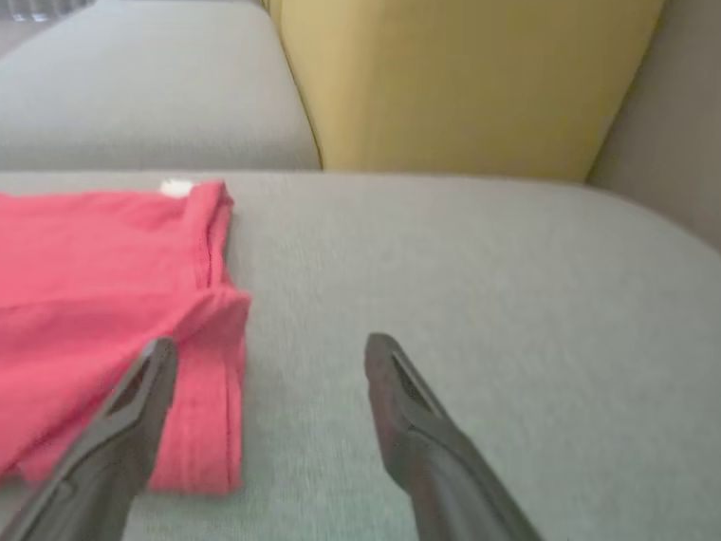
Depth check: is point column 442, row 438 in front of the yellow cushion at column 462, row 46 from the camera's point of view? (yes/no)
Yes.

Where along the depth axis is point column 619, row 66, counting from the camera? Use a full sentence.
Point column 619, row 66 is at a depth of 55.1 centimetres.

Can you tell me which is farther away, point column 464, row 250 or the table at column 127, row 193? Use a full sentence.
I can't see the table here.

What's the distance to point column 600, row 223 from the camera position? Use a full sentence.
The camera sees point column 600, row 223 at a depth of 41.4 centimetres.

